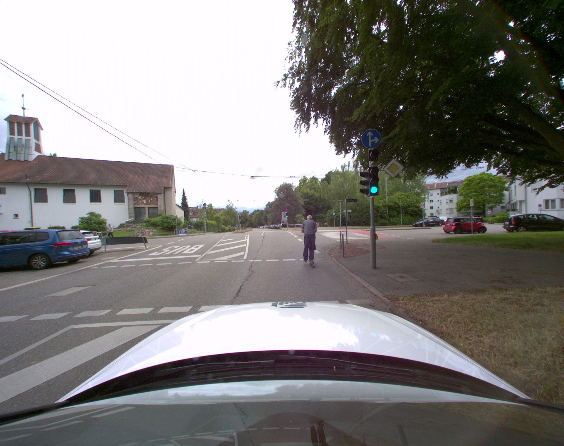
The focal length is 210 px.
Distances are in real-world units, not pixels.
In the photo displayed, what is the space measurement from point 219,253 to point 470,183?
60.8 metres

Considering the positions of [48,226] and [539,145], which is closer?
[539,145]

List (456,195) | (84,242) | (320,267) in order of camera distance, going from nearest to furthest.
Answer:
(320,267) → (84,242) → (456,195)

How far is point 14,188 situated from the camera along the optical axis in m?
31.9

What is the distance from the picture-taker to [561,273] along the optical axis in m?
4.72

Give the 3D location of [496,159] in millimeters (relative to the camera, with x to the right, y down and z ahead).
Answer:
(13836, -4039, 13874)

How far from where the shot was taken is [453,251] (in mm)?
8519

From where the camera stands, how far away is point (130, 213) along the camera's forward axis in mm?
35911

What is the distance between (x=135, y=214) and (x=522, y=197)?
63.3 metres

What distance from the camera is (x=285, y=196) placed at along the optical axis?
46.3 meters

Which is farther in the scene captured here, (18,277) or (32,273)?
(32,273)

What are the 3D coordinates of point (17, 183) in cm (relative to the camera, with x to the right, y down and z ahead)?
(-3990, -565, 3136)

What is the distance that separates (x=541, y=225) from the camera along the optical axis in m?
17.0

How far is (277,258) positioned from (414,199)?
36875mm

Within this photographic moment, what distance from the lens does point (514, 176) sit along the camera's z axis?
11671 mm

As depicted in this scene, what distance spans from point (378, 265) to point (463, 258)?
2.96 m

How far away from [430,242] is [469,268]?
6.61m

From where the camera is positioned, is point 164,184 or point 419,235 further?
point 164,184

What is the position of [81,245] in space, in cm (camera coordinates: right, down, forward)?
(-928, 108, 956)

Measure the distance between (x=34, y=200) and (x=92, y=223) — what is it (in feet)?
60.3

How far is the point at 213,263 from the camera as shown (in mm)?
8265

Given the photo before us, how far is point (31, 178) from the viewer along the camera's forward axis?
32.7 meters

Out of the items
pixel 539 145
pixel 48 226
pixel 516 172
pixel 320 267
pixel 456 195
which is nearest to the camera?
pixel 320 267
